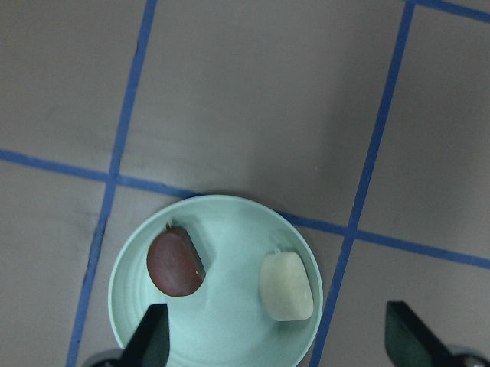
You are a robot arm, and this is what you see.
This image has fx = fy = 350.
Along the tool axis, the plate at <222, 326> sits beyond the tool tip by 19 cm.
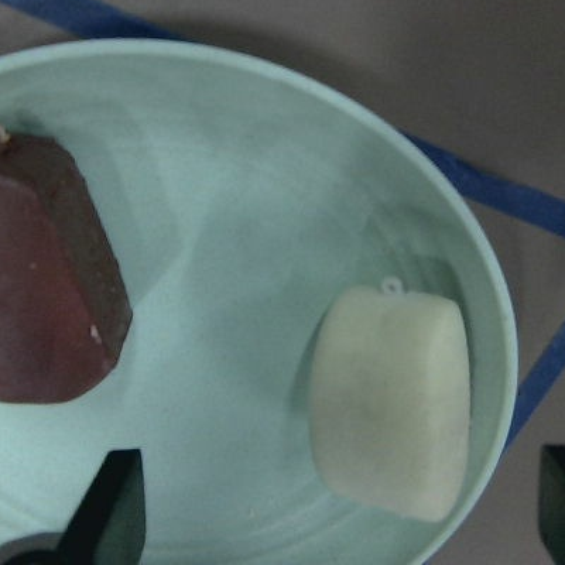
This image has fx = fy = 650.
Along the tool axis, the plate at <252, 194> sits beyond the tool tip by 3 cm.
